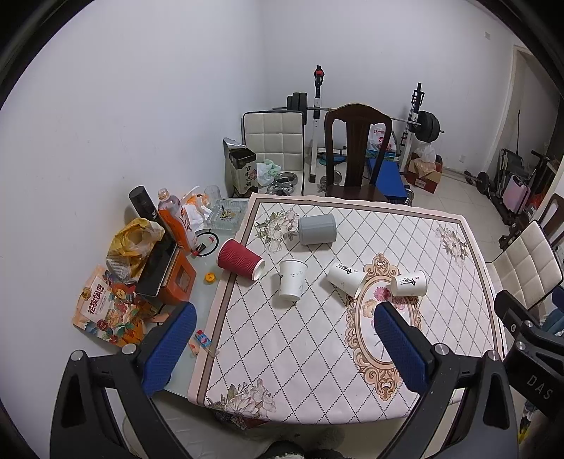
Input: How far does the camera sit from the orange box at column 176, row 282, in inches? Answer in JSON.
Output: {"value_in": 19.5}
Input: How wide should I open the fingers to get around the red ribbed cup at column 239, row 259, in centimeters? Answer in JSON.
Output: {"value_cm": 7.3}
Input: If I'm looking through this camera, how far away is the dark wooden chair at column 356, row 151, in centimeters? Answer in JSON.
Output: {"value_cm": 121.8}
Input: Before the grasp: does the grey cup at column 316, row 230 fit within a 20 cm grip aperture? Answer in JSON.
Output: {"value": true}
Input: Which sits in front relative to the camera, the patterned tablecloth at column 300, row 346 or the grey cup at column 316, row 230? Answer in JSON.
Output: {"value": "patterned tablecloth"}
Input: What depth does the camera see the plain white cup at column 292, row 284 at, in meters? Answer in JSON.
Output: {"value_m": 0.514}
